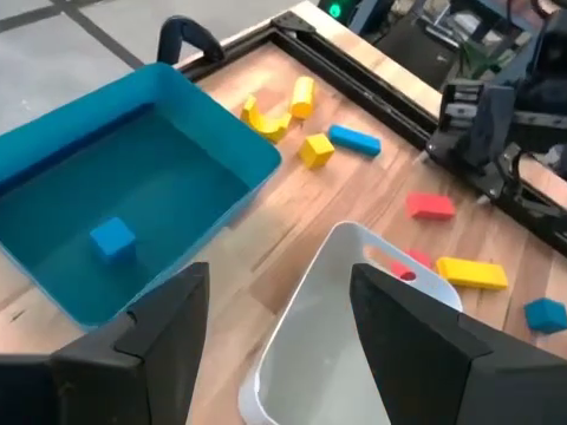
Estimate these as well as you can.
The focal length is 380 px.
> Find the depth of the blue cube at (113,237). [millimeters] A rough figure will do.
~337 mm.
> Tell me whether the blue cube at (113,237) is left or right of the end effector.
Left.
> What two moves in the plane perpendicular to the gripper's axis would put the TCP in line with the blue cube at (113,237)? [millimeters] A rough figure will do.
Left 132 mm, down 78 mm.
